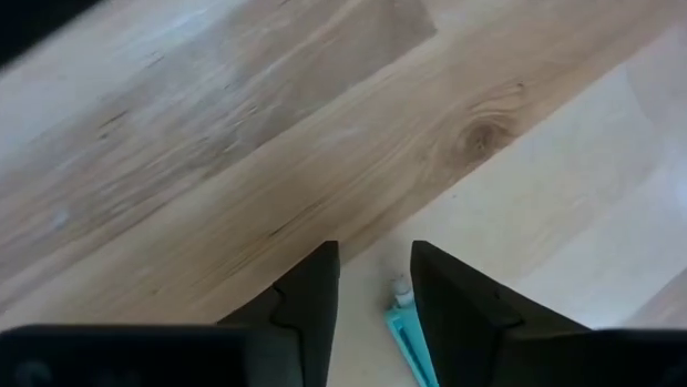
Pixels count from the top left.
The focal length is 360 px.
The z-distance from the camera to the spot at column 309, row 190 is 4 inches.
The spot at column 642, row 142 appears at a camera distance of 5 inches.
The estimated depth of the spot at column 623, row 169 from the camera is 5 inches.
